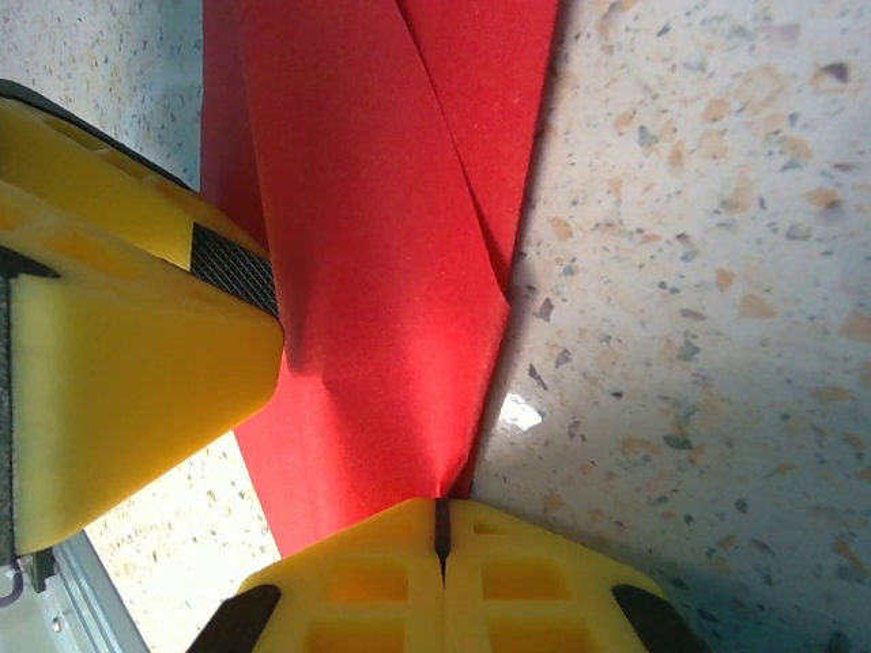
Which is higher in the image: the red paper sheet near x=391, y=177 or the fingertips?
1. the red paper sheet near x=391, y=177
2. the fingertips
1
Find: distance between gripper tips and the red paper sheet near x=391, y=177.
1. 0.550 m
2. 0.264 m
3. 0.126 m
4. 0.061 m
4
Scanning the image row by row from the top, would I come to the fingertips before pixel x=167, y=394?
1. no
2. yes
1
